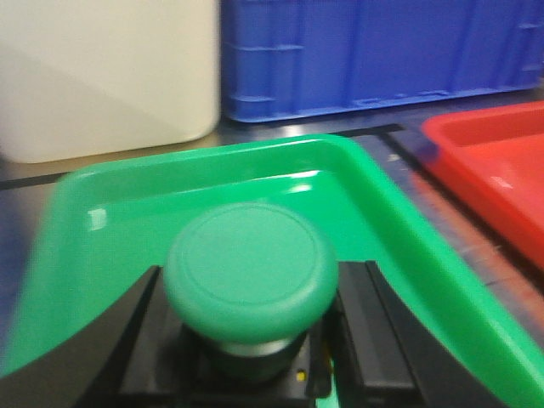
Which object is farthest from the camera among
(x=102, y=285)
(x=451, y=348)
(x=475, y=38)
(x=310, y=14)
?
(x=475, y=38)

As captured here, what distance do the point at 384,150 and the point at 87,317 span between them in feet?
1.023

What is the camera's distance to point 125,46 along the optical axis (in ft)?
1.198

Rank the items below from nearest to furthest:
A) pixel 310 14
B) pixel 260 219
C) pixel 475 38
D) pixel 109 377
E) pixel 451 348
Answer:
pixel 109 377
pixel 260 219
pixel 451 348
pixel 310 14
pixel 475 38

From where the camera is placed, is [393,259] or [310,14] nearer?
[393,259]

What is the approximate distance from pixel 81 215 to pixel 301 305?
0.961 feet

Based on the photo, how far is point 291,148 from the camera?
385 mm

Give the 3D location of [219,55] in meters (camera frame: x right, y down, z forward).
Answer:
(-0.047, -0.144, 0.462)

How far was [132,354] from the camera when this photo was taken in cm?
8.5

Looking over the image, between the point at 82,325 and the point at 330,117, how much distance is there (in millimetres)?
344

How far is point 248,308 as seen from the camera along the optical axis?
0.076 m

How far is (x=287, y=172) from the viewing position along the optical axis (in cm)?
39.1

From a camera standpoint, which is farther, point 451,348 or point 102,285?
point 102,285

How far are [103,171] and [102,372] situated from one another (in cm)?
30.0

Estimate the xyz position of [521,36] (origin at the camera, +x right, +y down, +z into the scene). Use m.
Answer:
(0.307, -0.179, 0.501)

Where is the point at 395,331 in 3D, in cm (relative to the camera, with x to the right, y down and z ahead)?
(2.7, 2.9, 8.5)

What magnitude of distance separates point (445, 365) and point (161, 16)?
35.6 cm

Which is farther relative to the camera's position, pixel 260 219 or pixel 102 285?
pixel 102 285

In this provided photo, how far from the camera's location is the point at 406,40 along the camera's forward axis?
468 millimetres

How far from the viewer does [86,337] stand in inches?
3.14

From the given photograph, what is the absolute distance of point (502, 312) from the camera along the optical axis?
0.231 metres

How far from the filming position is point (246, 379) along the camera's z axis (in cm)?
9.1

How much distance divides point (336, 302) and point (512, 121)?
1.388ft
